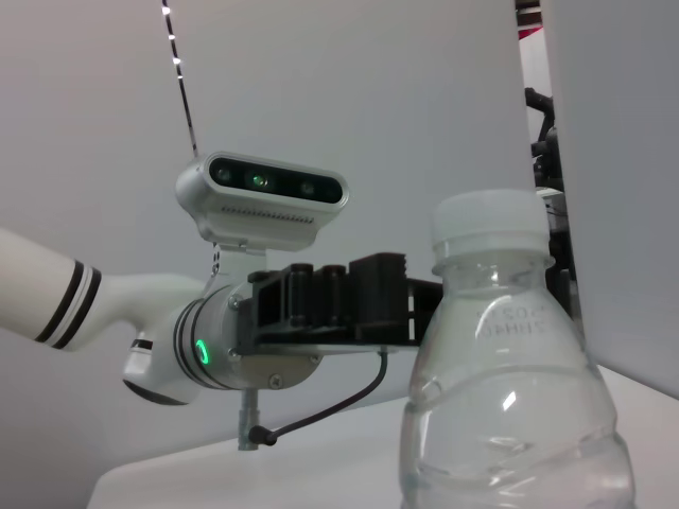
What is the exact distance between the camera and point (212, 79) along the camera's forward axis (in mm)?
722

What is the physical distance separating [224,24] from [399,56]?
203 mm

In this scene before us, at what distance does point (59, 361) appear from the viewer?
707 millimetres

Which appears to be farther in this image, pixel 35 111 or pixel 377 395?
pixel 377 395

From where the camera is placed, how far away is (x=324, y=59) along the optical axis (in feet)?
2.44

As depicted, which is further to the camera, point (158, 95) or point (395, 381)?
point (395, 381)

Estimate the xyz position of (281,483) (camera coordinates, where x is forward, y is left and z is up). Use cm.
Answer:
(63.2, 6.4, -22.2)

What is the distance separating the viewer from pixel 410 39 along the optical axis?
2.495 feet

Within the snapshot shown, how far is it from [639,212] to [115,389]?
600 mm

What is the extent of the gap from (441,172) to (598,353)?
302 millimetres

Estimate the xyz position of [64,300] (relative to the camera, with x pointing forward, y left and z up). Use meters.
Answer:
(0.415, 0.181, -0.028)

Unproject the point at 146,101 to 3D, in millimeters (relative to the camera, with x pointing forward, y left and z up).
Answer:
(709, 219, 170)

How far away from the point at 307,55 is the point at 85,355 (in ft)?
1.37

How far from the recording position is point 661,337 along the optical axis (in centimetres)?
68.3

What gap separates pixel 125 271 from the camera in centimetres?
72.3

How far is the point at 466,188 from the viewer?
800mm

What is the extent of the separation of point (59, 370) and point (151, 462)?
5.69 inches

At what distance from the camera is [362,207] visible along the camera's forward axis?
2.545ft

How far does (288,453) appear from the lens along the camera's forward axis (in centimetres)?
69.8

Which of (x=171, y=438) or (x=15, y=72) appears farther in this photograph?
(x=171, y=438)

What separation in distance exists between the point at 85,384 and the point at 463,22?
23.75 inches
